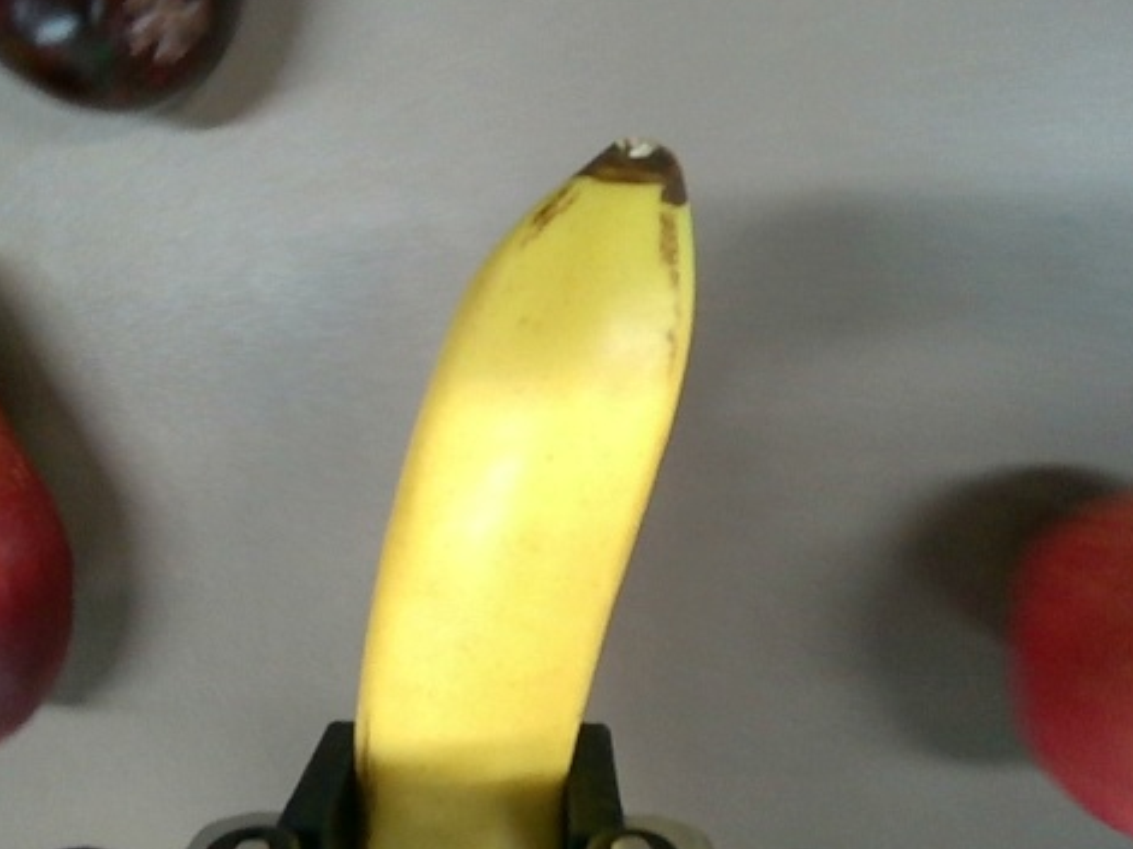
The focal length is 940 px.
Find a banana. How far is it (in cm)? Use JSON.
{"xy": [554, 386], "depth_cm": 12.5}
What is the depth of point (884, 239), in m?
0.219
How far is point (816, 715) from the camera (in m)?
0.246
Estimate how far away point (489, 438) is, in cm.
12.7
